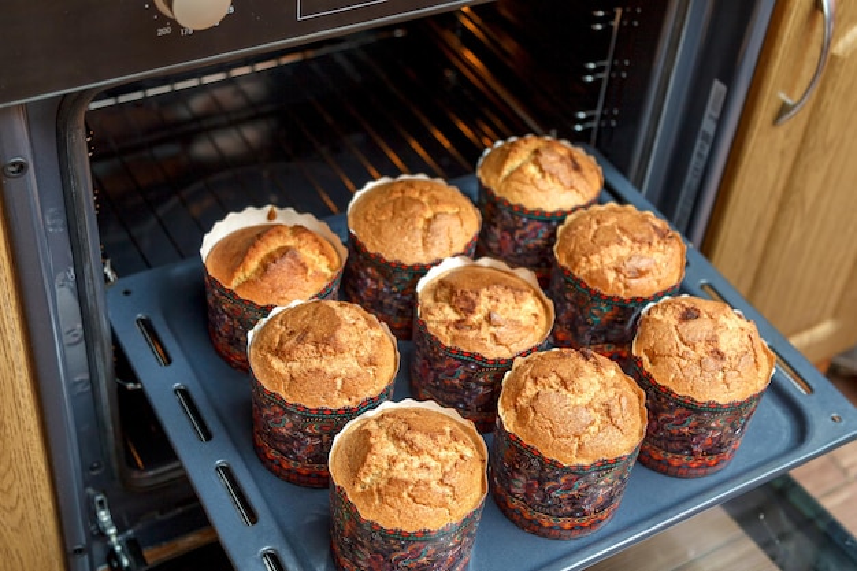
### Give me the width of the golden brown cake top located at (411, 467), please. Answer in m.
0.091 metres

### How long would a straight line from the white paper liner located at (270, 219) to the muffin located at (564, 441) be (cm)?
26.9 centimetres

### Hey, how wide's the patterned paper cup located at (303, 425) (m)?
0.078 metres

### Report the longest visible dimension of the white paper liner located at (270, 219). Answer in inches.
3.4 inches

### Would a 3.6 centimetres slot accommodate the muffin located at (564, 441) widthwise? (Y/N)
N

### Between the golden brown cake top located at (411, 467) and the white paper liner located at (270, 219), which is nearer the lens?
the golden brown cake top

